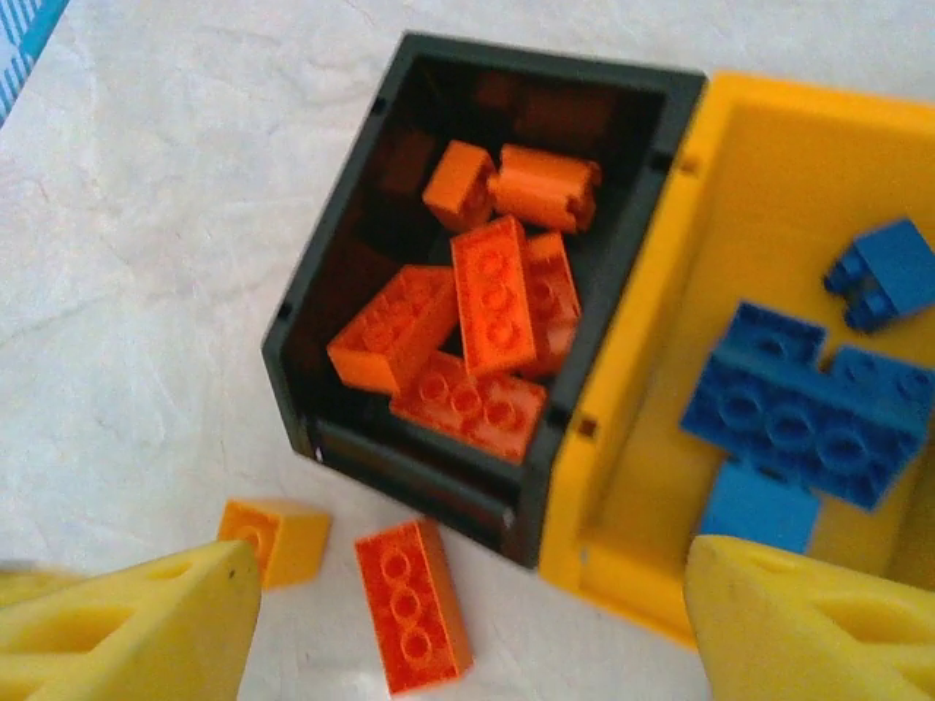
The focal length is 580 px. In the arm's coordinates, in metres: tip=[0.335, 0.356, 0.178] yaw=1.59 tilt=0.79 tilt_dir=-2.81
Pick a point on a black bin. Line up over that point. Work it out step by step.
Black bin: pixel (418, 470)
Going straight down, the gripper lands at: (562, 542)
Gap right in the image ≈ -0.057 m
Gap up in the image ≈ 0.026 m
Image right, in the arm's axes = (cos(yaw), sin(yaw)) = (cos(1.59), sin(1.59)) = (-0.019, 1.000)
Image up, in the arm's axes = (-sin(yaw), cos(yaw)) = (-1.000, -0.019)
Move = gap right * image right + gap up * image up = -0.057 * (-0.019, 1.000) + 0.026 * (-1.000, -0.019) = (-0.025, -0.057) m
Goal = tip + move = (0.335, 0.356) + (-0.025, -0.057) = (0.310, 0.299) m
Distance to move = sqrt((-0.025)^2 + (-0.057)^2) = 0.062 m
Lined up before the move (within 0.02 m)? 0.062 >= 0.02, so no
